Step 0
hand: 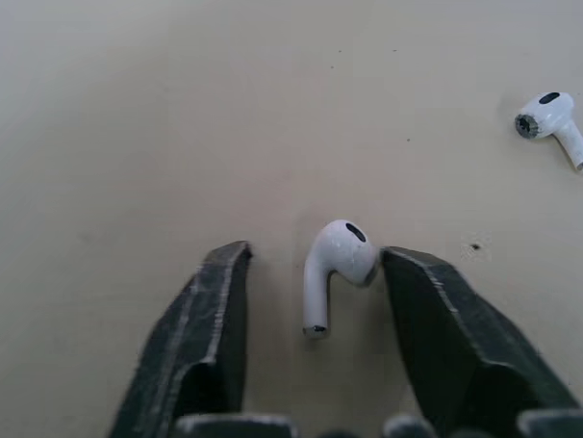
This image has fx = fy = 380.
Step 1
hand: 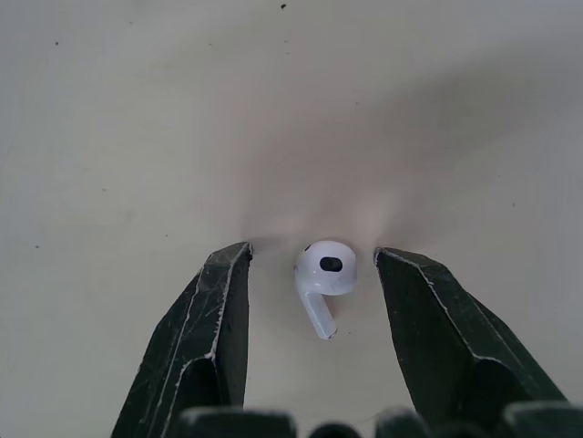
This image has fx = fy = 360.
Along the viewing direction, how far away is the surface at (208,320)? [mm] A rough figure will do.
66 millimetres
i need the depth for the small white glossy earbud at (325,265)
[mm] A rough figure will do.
103 millimetres
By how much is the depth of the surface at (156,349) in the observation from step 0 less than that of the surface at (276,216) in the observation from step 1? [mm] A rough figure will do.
45 millimetres
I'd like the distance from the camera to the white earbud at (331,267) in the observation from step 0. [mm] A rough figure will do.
96 millimetres
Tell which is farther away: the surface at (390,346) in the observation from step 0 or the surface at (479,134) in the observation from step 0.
the surface at (479,134) in the observation from step 0
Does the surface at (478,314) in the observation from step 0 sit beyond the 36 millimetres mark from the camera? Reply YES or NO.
YES
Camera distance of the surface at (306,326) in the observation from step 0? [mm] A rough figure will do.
92 millimetres
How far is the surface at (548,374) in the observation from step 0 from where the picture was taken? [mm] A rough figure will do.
59 millimetres
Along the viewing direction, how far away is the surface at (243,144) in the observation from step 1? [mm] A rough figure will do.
100 millimetres
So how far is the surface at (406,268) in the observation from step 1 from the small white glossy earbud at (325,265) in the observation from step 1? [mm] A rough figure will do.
26 millimetres
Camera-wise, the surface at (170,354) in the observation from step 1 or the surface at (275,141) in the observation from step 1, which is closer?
the surface at (170,354) in the observation from step 1
